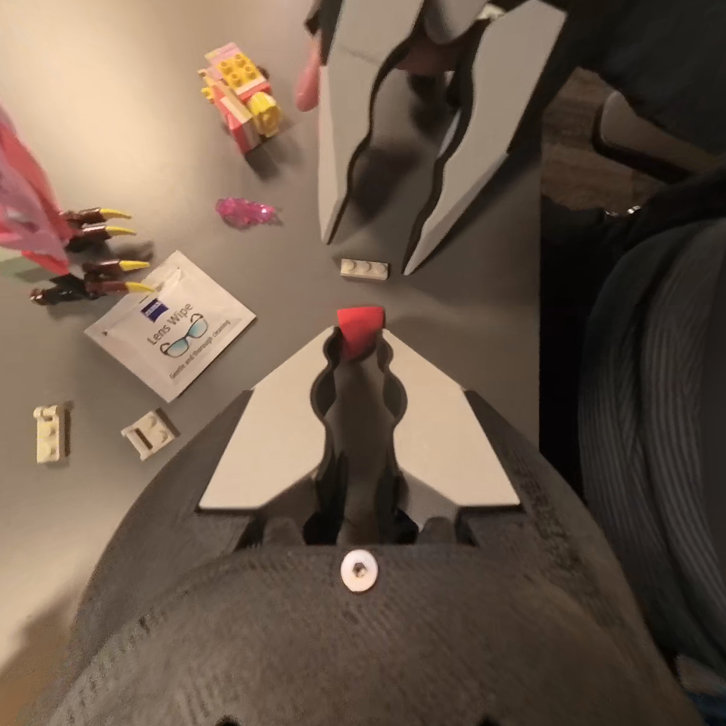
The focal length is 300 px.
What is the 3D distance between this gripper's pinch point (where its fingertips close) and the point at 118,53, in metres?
0.197

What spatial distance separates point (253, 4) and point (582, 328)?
301 mm

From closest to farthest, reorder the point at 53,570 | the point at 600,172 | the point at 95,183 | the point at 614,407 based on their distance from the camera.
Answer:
1. the point at 53,570
2. the point at 95,183
3. the point at 614,407
4. the point at 600,172

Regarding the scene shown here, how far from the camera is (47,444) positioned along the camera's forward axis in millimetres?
127

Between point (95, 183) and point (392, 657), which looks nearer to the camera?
point (392, 657)

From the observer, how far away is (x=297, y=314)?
15.3 centimetres

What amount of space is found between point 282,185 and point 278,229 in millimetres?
26

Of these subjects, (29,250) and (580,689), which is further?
(29,250)

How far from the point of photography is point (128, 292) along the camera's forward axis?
143mm

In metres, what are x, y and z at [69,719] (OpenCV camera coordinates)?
(-0.036, 0.044, 0.038)

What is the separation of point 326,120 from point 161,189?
0.093 meters

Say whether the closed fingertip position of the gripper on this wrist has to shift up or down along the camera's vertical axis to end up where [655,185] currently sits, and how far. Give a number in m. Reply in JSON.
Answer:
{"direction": "up", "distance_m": 0.575}

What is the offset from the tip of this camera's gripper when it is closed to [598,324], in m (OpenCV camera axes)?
(0.170, -0.012, 0.069)

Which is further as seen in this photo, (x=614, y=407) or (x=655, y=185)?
(x=655, y=185)

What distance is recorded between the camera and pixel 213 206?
15.6cm

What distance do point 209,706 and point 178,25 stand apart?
0.904 ft

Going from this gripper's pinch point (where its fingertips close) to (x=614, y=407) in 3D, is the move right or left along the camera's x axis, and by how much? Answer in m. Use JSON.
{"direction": "right", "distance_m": 0.161}

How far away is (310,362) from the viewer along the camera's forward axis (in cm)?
10.8

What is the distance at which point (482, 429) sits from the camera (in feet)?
0.269

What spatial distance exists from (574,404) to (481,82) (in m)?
0.206

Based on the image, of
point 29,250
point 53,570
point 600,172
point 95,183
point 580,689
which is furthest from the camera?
point 600,172

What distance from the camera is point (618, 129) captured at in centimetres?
29.3

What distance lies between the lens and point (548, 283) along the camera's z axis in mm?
255

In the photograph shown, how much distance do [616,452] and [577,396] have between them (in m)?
0.045

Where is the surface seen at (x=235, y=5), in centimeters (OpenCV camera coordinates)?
(-7.3, -20.4, 17.4)

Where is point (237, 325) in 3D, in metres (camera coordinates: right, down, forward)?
(-0.061, -0.018, 0.147)

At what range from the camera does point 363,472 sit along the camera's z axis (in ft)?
0.479
